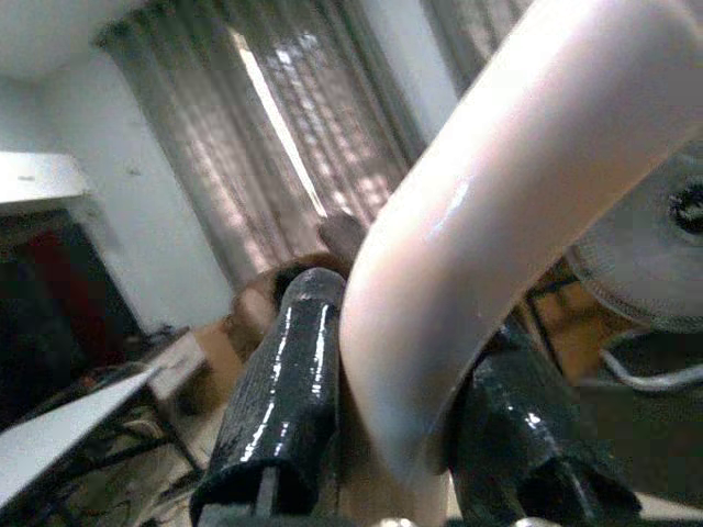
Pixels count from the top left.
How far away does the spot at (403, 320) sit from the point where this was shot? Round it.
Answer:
6 cm
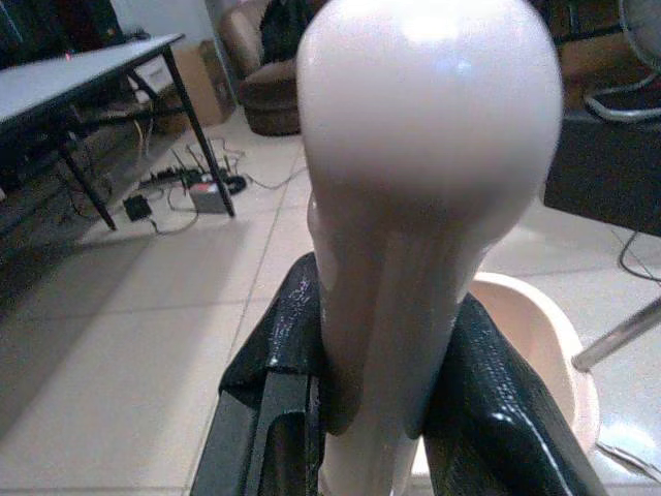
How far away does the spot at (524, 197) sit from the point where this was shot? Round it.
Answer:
6 cm
